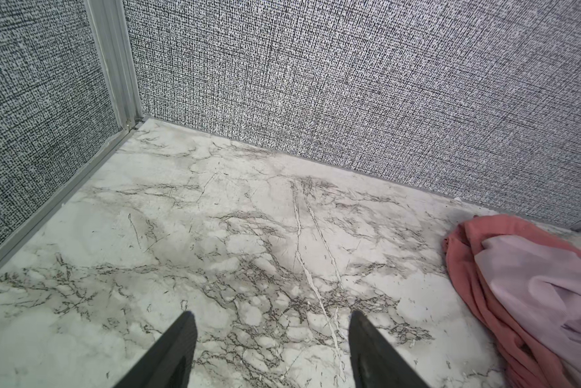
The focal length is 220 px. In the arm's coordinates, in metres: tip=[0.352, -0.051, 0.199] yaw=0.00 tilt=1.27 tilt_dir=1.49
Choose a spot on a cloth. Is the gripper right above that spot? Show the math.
Cloth: pixel (526, 374)
Spot straight below the gripper: below the image
Offset right in the image ~ 0.368 m
Offset up in the image ~ 0.015 m
Image right, in the arm's axes = (cos(yaw), sin(yaw)) = (cos(0.00), sin(0.00)) = (1.000, 0.000)
Image up, in the arm's axes = (-sin(yaw), cos(yaw)) = (0.000, 1.000)
Move = offset right * image right + offset up * image up = 0.368 * (1.000, 0.000) + 0.015 * (0.000, 1.000) = (0.368, 0.015) m
Goal = tip + move = (0.352, -0.051) + (0.368, 0.015) = (0.720, -0.036) m
Length of the move = sqrt(0.368**2 + 0.015**2) = 0.368 m
Lined up (within 0.02 m)? 0.368 >= 0.02, so no
